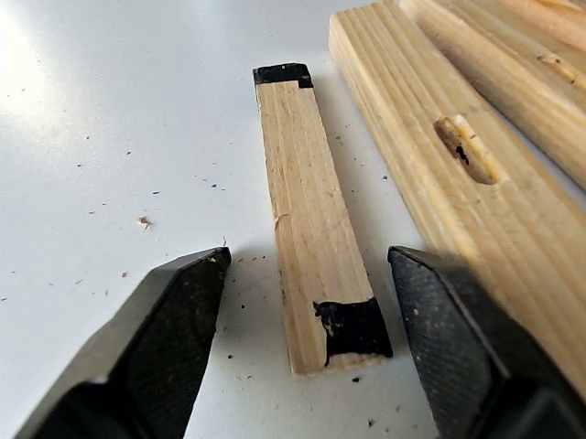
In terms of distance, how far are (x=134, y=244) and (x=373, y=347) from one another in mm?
98

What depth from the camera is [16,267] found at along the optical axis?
0.356ft

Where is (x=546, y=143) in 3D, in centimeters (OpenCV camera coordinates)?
(10.7, -4.1, 12.1)

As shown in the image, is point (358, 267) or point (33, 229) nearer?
point (358, 267)

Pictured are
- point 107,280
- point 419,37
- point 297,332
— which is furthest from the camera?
point 419,37

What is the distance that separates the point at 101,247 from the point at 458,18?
0.203 metres

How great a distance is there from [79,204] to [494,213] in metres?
0.165

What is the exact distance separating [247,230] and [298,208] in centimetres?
2.5

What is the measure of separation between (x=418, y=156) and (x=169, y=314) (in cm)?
9.7

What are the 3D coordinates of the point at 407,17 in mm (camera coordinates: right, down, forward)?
(59, -122, 154)

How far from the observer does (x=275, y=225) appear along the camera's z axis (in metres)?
0.101

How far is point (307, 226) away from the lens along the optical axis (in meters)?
0.101

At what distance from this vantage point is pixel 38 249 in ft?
0.368

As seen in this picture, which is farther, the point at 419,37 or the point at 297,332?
the point at 419,37

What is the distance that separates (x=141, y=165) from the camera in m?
0.133

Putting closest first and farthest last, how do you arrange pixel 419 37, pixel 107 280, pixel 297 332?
pixel 297 332 < pixel 107 280 < pixel 419 37

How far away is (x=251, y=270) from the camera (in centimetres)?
10.6

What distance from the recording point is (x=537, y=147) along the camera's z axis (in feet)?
0.426

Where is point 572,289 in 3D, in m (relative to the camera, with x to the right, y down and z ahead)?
(0.077, 0.015, 0.079)

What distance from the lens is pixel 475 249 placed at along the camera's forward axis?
0.085 meters

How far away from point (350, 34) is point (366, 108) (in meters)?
0.045

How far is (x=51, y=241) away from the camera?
114 millimetres

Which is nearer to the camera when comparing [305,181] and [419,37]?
[305,181]
